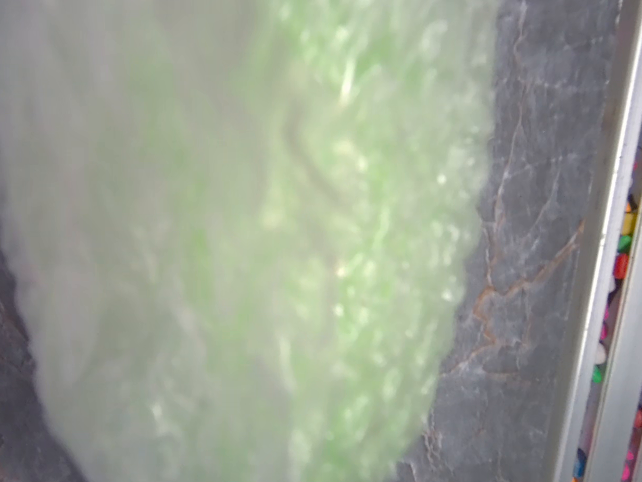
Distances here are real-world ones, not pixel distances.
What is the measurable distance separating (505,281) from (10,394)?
0.199m

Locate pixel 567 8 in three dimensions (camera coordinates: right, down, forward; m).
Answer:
(0.086, -0.078, 0.143)

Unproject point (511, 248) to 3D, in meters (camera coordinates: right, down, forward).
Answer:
(0.075, 0.003, 0.159)

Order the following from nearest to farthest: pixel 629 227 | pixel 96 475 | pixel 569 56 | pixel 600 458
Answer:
pixel 96 475 → pixel 569 56 → pixel 629 227 → pixel 600 458

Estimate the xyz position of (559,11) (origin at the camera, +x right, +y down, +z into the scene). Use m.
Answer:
(0.083, -0.077, 0.143)

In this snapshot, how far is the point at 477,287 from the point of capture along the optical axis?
0.158 meters

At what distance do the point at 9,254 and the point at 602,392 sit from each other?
10.38 inches

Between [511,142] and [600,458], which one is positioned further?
[600,458]

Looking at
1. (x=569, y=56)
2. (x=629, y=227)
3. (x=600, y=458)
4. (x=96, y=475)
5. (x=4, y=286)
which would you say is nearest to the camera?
(x=4, y=286)

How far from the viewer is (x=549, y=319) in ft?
0.565

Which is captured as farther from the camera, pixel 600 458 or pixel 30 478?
pixel 600 458

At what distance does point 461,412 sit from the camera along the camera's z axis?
170mm

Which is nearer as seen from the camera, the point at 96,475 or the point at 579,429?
the point at 96,475

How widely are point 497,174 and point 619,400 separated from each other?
5.27 inches

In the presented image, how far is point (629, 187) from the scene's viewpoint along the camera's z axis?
0.579 feet

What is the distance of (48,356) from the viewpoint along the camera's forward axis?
11.0cm

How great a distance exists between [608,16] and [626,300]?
0.115 meters

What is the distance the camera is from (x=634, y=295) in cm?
18.8

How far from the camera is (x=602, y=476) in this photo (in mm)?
209

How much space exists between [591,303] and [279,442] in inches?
6.47

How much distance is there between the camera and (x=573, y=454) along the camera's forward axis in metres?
0.199

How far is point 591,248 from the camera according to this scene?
176 millimetres
